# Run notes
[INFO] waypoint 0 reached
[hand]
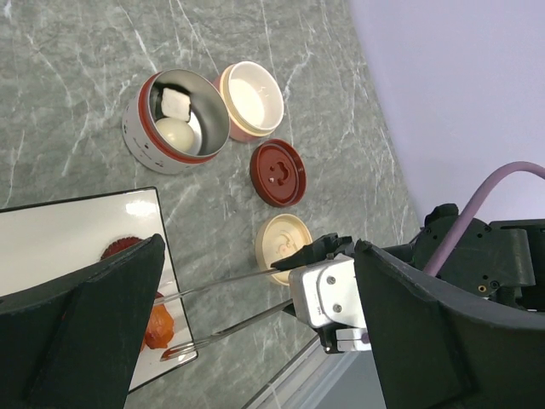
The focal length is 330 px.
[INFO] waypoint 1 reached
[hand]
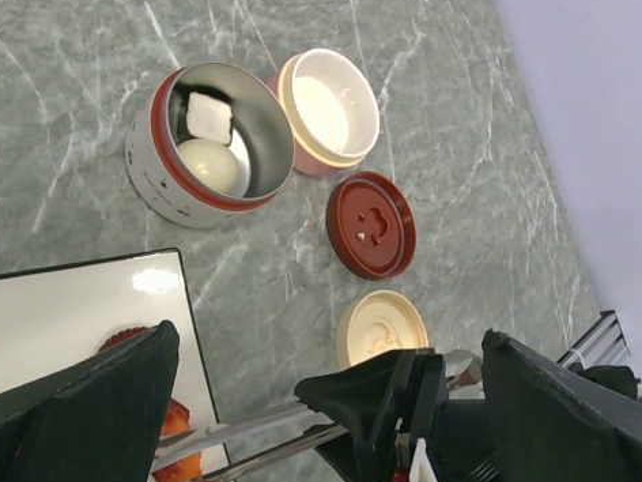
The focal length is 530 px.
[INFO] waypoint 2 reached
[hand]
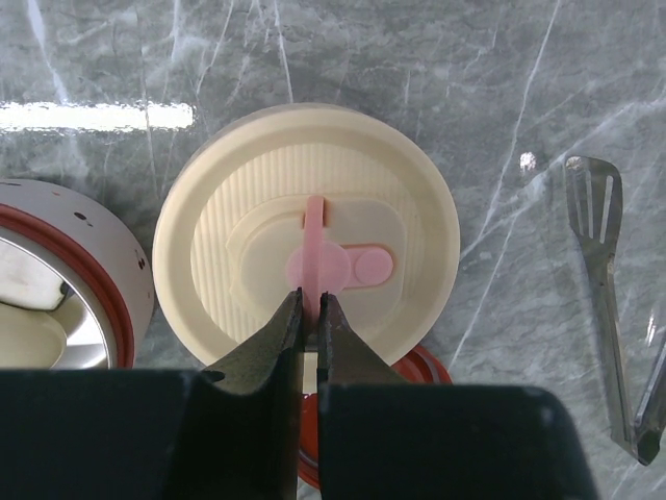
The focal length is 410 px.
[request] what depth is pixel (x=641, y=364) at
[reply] Roughly 32.9 cm.
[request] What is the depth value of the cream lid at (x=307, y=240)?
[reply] Roughly 14.5 cm.
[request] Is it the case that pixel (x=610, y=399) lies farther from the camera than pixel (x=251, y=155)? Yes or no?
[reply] yes
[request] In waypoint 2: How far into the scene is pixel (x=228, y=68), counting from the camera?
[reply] Close to 20.3 cm.
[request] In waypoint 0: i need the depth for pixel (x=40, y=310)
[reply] Estimated at 7.2 cm.
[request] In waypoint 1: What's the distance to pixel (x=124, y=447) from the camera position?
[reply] It's 11.5 cm away.
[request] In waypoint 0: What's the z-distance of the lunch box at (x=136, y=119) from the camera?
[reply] It's 36.8 cm away.
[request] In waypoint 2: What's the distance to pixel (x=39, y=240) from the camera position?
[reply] The depth is 14.1 cm.
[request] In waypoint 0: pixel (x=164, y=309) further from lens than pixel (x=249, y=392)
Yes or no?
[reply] no
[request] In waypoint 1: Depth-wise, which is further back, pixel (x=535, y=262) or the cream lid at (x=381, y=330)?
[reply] The more distant is pixel (x=535, y=262).
